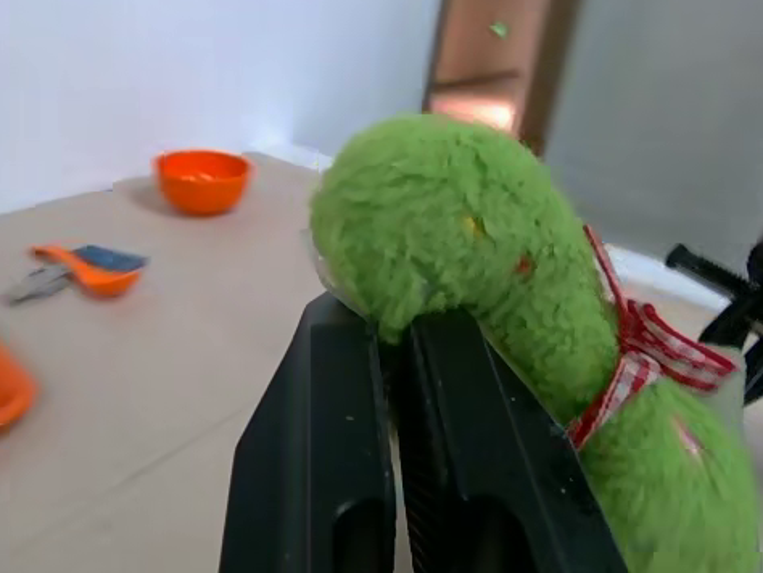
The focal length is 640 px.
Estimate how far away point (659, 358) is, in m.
0.099
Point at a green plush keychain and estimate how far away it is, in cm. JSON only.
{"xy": [511, 301], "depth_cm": 8.9}
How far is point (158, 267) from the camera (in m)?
0.572
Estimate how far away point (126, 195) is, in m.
0.726
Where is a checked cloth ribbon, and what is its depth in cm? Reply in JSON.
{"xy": [643, 343], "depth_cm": 9.9}
